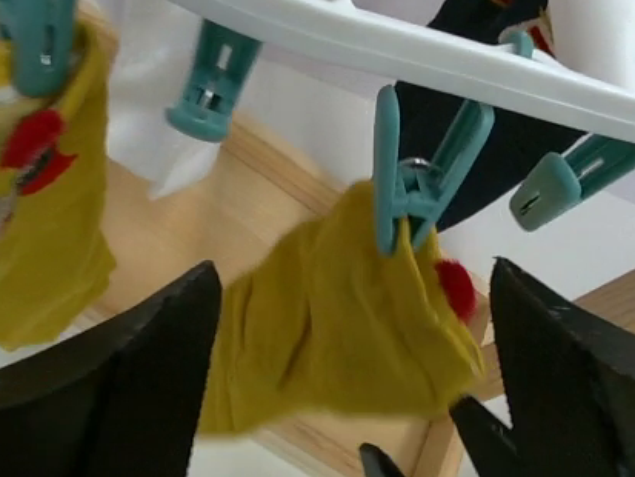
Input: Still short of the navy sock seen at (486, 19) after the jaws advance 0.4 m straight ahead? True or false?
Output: false
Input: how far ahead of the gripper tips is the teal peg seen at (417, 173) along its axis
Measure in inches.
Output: Something like 1.5 in.
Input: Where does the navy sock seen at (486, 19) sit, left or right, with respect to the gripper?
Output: The navy sock seen at (486, 19)? right.
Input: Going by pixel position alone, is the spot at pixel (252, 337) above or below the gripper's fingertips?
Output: The spot at pixel (252, 337) appears below the gripper's fingertips in the image.
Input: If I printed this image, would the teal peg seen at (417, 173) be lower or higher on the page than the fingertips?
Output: The teal peg seen at (417, 173) is higher in the image.
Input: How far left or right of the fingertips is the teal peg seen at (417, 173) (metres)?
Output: My estimate is 0.019 m to the right.
